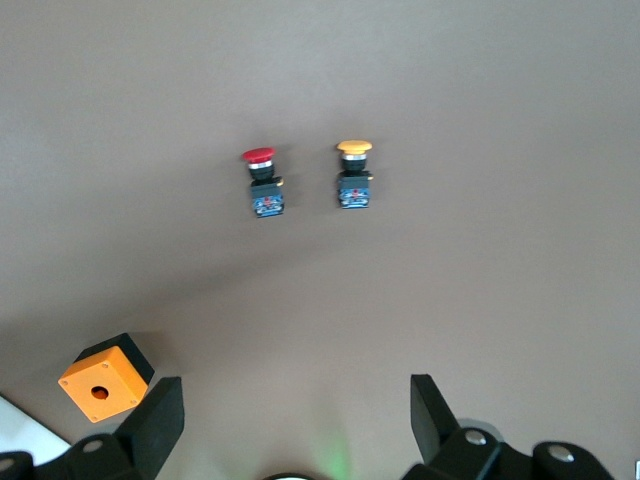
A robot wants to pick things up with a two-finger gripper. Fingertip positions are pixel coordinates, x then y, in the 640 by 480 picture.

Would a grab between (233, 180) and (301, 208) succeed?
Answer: Yes

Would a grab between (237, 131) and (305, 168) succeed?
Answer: No

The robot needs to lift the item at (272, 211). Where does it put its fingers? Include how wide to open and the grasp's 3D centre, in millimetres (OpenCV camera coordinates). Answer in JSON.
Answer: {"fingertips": [[243, 185], [290, 177]], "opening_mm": 58, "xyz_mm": [-67, -74, 470]}

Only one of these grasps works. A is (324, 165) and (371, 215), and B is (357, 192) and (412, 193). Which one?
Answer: A

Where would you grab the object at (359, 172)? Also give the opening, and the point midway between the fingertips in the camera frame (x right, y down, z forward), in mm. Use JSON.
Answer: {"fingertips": [[329, 174], [376, 172]], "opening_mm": 58, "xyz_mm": [38, -84, 476]}

